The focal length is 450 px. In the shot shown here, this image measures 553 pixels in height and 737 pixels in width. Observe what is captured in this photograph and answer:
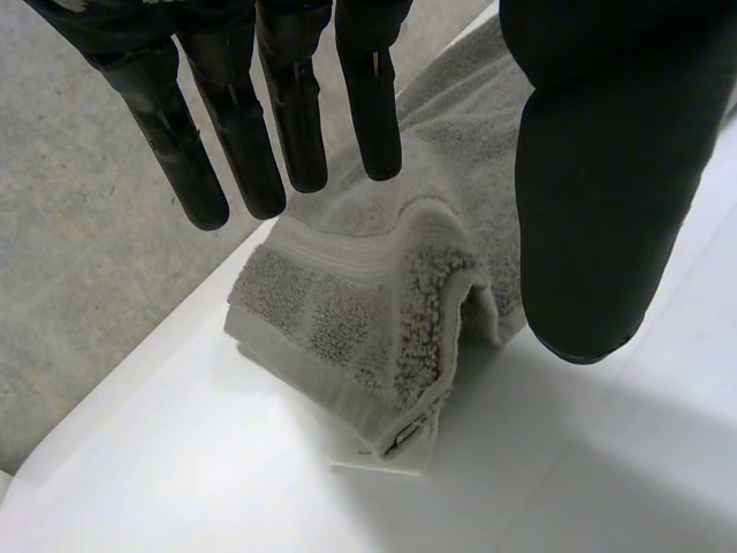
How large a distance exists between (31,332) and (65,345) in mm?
36

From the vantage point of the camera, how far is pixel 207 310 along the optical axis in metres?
0.48

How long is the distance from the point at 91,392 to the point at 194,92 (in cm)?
38.9

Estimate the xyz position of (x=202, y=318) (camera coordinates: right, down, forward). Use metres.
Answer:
(-0.174, 0.040, 0.469)

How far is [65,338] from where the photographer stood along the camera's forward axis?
535 mm

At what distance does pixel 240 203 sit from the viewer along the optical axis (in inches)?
23.85

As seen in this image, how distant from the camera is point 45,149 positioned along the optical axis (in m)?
0.50

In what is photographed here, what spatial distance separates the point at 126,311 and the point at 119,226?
0.347ft

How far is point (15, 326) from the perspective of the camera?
20.12 inches

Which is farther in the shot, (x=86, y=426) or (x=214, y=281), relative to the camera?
(x=214, y=281)

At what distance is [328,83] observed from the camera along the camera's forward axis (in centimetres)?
63.9

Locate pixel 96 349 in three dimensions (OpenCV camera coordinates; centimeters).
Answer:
(-33.7, 8.5, 55.2)

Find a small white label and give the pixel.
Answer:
(390,467)

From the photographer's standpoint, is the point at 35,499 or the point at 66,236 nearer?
the point at 35,499

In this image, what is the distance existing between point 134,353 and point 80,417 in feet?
0.29

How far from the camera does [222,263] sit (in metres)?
0.60

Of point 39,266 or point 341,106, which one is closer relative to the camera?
point 39,266

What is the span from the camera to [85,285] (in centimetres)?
53.7
